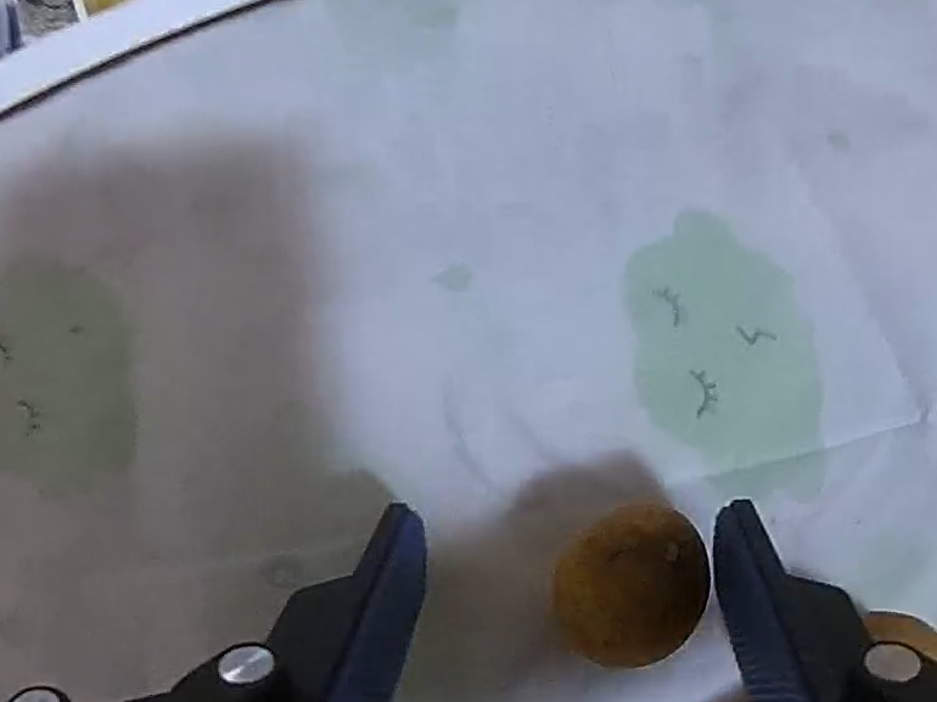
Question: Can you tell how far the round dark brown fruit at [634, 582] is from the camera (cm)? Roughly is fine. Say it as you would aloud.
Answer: Eleven centimetres.

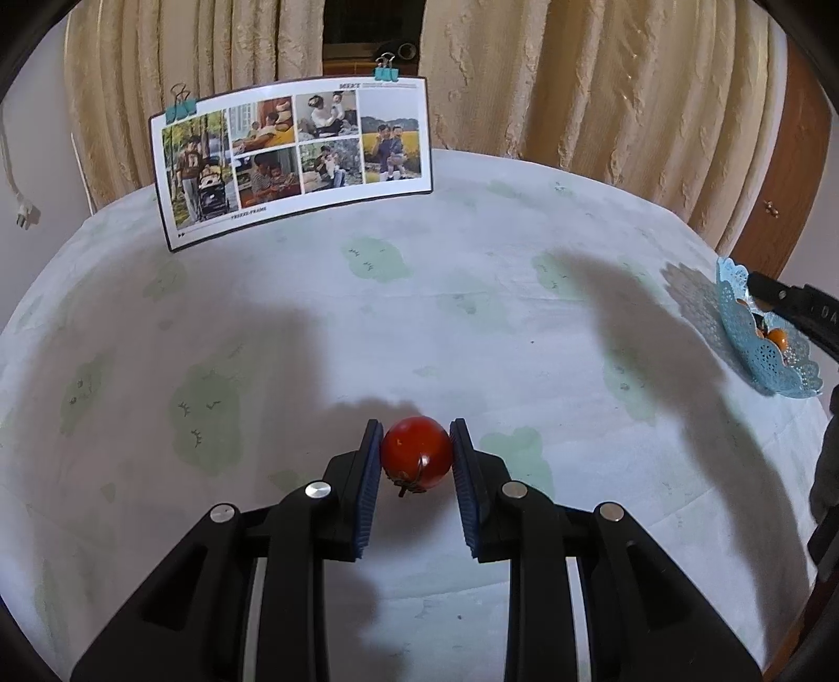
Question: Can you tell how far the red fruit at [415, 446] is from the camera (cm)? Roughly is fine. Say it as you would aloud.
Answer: Ten centimetres.

